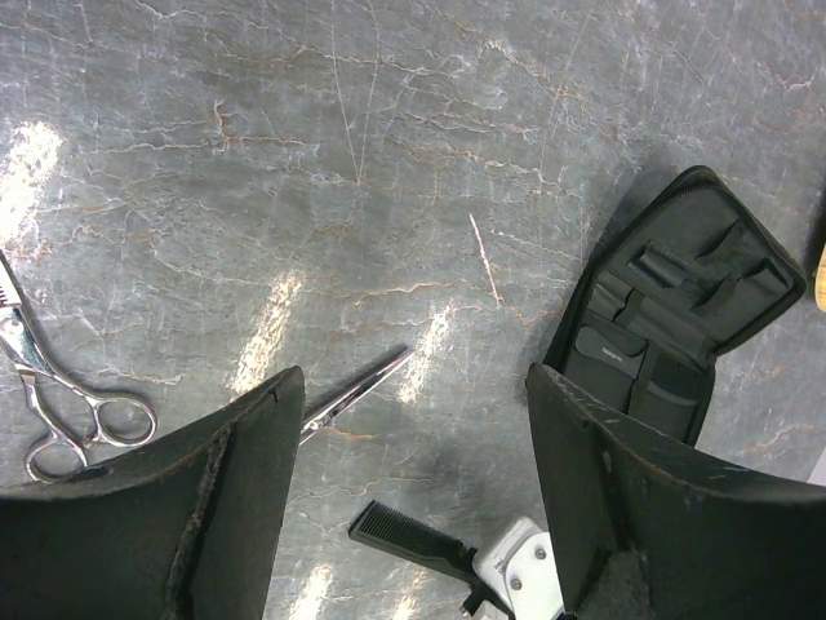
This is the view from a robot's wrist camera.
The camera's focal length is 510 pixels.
Q1. How much does the wrist need to advance for the fingertips to be even with the case at (695, 277)?
A1. 0.19 m.

Q2. I need to center on the case at (695, 277). Shift left or right?
A2. Right.

